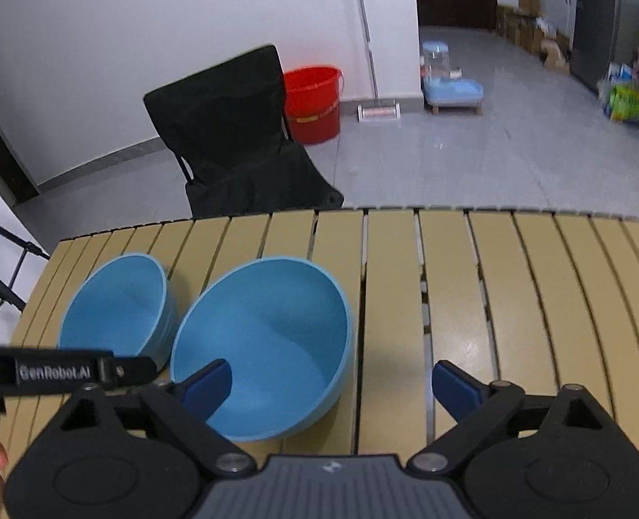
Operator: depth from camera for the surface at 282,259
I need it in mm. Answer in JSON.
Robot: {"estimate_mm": 265}
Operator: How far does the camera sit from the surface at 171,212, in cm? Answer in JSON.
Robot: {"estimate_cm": 137.0}
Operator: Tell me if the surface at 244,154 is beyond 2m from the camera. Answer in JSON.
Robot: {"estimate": false}
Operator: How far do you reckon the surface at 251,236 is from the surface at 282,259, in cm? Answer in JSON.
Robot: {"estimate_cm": 14.7}
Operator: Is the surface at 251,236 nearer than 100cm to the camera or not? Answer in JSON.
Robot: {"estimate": true}
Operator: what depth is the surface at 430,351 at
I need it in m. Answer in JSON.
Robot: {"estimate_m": 0.272}
